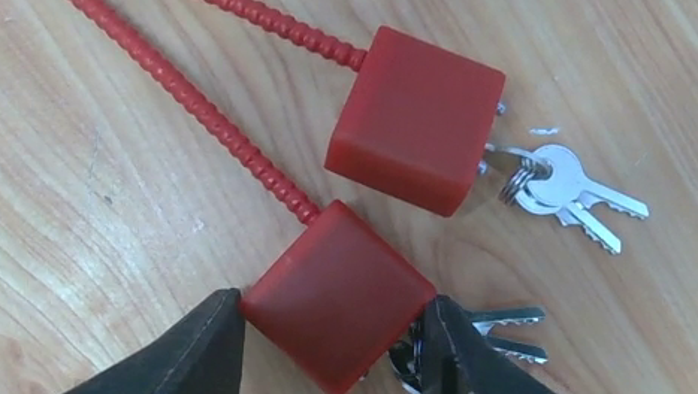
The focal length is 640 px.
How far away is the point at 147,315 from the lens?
0.505 feet

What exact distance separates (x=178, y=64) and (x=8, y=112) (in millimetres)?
43

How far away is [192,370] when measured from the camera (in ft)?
0.34

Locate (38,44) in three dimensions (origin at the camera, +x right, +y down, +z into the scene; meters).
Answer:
(-0.075, -0.037, 0.157)

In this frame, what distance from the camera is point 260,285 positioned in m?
0.14

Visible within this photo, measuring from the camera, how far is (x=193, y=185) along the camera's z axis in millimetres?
156

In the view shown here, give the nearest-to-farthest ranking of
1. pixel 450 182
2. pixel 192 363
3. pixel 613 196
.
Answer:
pixel 192 363 < pixel 450 182 < pixel 613 196

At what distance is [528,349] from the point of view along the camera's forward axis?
0.503 ft

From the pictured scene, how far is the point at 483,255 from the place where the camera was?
156 mm

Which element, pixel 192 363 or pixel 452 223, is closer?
pixel 192 363

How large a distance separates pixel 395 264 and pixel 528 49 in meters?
0.06

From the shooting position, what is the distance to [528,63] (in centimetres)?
15.9

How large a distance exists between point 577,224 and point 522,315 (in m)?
0.03

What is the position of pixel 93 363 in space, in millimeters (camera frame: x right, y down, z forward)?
(-62, 41, 153)

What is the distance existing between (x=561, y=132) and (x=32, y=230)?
0.13 m

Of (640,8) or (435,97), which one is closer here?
(435,97)

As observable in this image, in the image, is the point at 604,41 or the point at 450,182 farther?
the point at 604,41

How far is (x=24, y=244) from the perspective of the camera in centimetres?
15.5

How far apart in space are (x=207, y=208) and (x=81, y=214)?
0.03 meters

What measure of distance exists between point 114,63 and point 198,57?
0.067 ft

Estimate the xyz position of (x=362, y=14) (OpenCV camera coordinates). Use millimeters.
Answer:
(3, -44, 159)

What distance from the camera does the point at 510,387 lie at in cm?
8.7

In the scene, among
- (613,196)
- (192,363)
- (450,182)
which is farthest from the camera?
(613,196)
